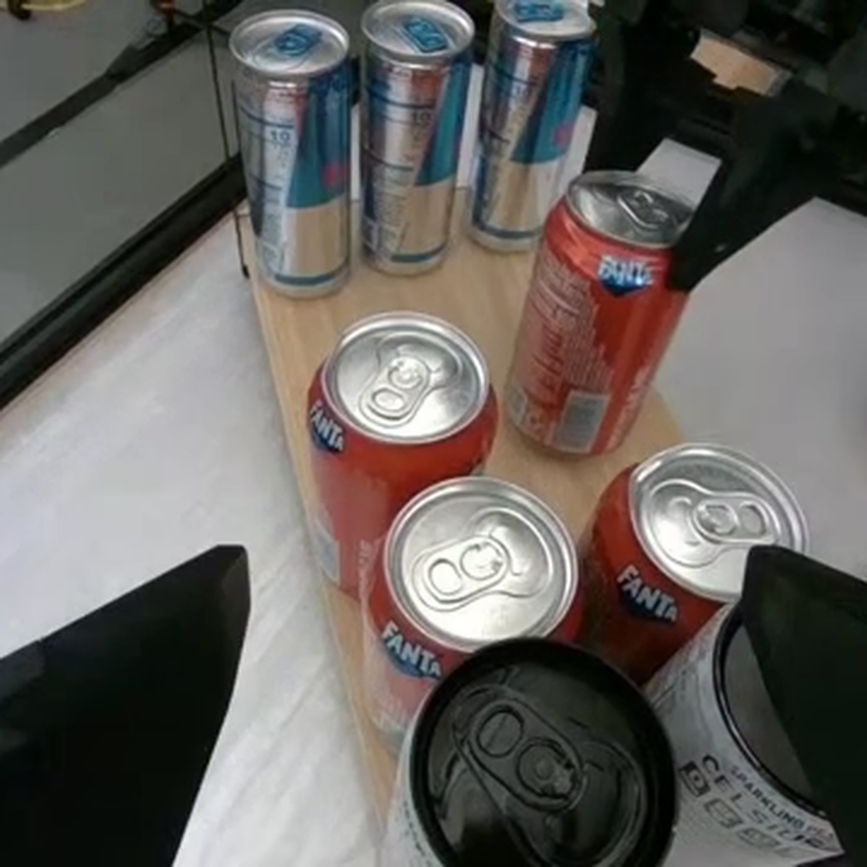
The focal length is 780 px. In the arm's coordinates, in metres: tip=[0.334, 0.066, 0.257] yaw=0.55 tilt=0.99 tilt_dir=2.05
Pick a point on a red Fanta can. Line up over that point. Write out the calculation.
Red Fanta can: at (470, 567)
Going straight down, the gripper lands at: (439, 717)
Offset right in the image ≈ 0.013 m
Offset up in the image ≈ 0.050 m
Image right, in the arm's axes = (cos(yaw), sin(yaw)) = (cos(0.55), sin(0.55)) = (0.853, 0.523)
Image up, in the arm's axes = (-sin(yaw), cos(yaw)) = (-0.523, 0.853)
Move = offset right * image right + offset up * image up = 0.013 * (0.853, 0.523) + 0.050 * (-0.523, 0.853) = (-0.015, 0.049) m
Goal = tip + move = (0.334, 0.066) + (-0.015, 0.049) = (0.319, 0.115) m
Distance to move = sqrt((-0.015)^2 + 0.049^2) = 0.051 m
Already lined up (within 0.02 m)? 0.051 >= 0.02, so no
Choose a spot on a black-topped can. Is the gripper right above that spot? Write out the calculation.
Black-topped can: at (533, 752)
Going straight down, the gripper lands at: (439, 717)
Offset right in the image ≈ 0.019 m
Offset up in the image ≈ -0.007 m
Image right, in the arm's axes = (cos(yaw), sin(yaw)) = (cos(0.55), sin(0.55)) = (0.853, 0.523)
Image up, in the arm's axes = (-sin(yaw), cos(yaw)) = (-0.523, 0.853)
Move = offset right * image right + offset up * image up = 0.019 * (0.853, 0.523) + (-0.007) * (-0.523, 0.853) = (0.020, 0.004) m
Goal = tip + move = (0.334, 0.066) + (0.020, 0.004) = (0.354, 0.070) m
Distance to move = sqrt(0.020^2 + 0.004^2) = 0.02040 m
Lined up (within 0.02 m)? 0.02040 >= 0.02, so no
